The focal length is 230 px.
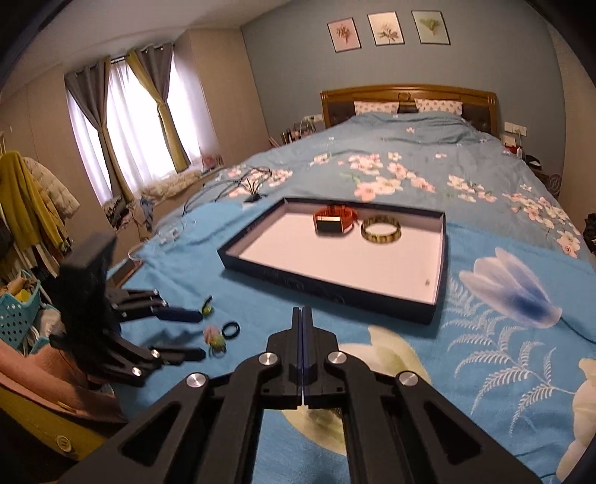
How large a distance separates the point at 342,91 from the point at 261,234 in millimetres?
2286

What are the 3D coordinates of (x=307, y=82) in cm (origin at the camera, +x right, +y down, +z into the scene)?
(8.9, -199.7, 203.4)

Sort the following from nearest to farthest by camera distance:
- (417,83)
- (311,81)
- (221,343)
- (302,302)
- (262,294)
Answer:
(221,343), (302,302), (262,294), (417,83), (311,81)

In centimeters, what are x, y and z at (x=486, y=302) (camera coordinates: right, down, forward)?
(20.9, 5.0, 18.9)

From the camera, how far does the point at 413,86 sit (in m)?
1.459

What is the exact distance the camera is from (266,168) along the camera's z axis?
3.815ft

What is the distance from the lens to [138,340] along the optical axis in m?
0.249

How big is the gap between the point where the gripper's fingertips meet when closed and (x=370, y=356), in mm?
100

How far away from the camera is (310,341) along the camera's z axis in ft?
0.299

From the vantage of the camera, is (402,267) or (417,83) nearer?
(402,267)

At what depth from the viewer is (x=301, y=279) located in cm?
25.5

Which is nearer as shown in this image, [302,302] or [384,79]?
[302,302]

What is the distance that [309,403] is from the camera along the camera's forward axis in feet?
0.224

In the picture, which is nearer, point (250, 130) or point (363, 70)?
point (363, 70)

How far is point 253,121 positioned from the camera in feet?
8.332

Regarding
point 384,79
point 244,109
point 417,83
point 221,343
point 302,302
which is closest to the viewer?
point 221,343

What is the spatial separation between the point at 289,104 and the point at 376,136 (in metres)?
1.740

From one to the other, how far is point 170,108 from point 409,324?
9.691ft

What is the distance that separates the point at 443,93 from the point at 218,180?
1.997 m

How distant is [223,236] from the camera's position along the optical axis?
1.397 feet

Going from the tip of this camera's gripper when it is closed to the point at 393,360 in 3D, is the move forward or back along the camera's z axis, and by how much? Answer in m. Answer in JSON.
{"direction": "forward", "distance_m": 0.047}

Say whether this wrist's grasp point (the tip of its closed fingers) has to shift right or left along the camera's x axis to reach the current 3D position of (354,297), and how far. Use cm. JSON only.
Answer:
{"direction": "right", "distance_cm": 5.5}

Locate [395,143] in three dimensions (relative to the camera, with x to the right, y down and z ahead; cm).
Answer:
(50.7, -60.4, 101.8)

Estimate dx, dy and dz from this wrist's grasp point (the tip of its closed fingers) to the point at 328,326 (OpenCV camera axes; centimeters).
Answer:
(2.9, 3.4, 9.6)

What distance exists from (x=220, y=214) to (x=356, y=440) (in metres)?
0.543

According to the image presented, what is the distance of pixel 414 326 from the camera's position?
19.8cm

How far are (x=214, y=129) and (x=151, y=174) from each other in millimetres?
881
